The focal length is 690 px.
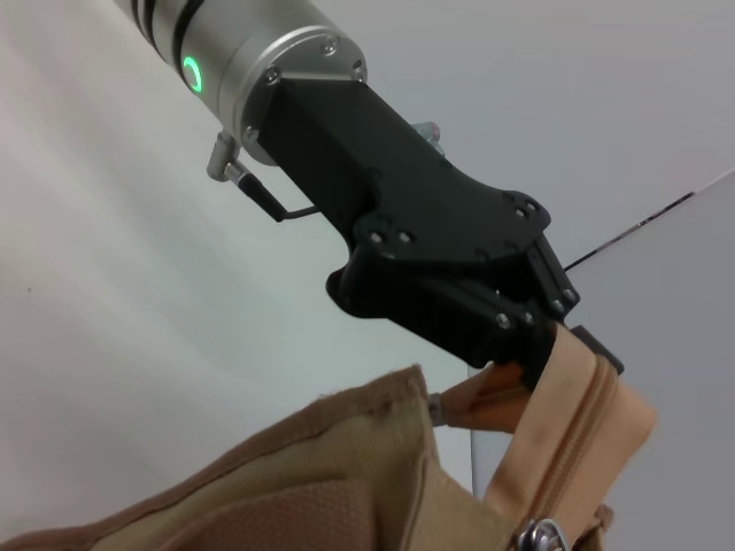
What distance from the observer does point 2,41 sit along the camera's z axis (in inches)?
17.93

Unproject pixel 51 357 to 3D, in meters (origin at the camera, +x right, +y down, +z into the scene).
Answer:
(-0.166, 0.041, 0.359)

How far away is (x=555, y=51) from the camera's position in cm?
60.5

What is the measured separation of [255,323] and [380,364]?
144mm

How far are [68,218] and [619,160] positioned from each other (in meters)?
0.48

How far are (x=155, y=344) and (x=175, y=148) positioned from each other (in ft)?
0.61

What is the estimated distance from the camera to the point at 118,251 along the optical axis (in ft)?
1.43

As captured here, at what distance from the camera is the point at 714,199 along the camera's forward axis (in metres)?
0.63

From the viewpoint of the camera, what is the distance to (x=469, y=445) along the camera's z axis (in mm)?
643

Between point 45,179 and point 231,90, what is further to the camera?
point 45,179

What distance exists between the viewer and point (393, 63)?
0.63 m

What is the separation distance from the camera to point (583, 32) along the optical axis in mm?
593

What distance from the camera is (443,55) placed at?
24.46 inches

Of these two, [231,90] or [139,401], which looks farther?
[139,401]

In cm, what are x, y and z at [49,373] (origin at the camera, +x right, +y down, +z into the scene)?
(-16.4, 4.9, 35.4)

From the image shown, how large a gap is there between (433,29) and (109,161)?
0.30 metres

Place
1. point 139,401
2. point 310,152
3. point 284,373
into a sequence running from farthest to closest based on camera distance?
point 284,373, point 139,401, point 310,152

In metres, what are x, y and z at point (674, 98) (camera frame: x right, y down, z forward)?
(0.261, -0.156, 0.611)

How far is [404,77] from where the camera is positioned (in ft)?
2.09

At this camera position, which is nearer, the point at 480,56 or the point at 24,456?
the point at 24,456

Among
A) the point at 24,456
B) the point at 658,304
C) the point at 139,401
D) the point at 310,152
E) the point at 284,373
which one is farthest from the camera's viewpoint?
the point at 658,304

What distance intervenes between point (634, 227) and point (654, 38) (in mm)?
180

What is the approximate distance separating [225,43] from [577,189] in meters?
0.52
